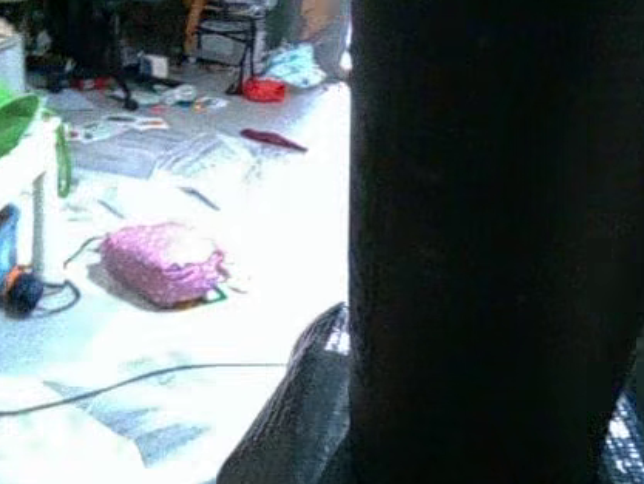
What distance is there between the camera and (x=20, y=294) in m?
1.38

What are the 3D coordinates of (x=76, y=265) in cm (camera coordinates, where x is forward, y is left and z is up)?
(158.6, 58.7, -5.9)

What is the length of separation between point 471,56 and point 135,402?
1.25m

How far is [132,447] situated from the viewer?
1.11 meters

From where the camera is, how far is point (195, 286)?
1.48m

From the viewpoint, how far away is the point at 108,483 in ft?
3.40

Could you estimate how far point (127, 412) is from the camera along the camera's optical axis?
1185mm

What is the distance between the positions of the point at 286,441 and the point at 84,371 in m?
1.30

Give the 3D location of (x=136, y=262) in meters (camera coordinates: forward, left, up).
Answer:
(1.462, 0.412, -0.047)

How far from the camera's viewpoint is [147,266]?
1.44m

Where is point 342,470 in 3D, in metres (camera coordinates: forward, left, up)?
(0.059, -0.002, -0.022)

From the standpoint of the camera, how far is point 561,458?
54mm

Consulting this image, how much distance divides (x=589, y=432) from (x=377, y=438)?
1.9 cm

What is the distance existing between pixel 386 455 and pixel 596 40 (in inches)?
1.55

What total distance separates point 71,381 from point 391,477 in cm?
129.4

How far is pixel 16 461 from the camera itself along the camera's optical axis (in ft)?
3.46

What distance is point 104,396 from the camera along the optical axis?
47.62 inches
